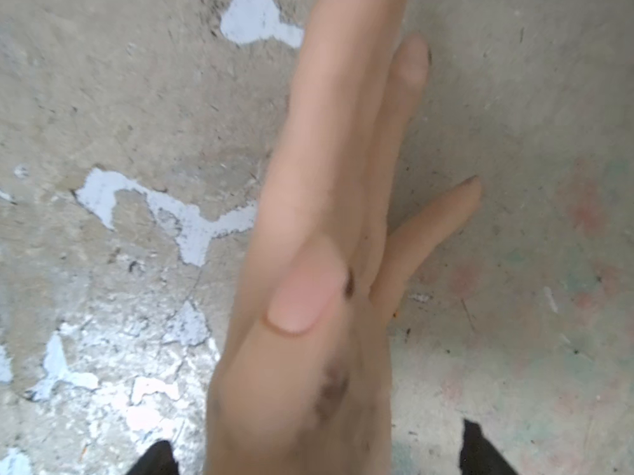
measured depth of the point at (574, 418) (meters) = 0.15
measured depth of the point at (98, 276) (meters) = 0.14
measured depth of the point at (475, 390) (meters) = 0.15
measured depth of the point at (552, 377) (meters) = 0.15
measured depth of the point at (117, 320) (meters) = 0.14
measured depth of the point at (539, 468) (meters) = 0.15
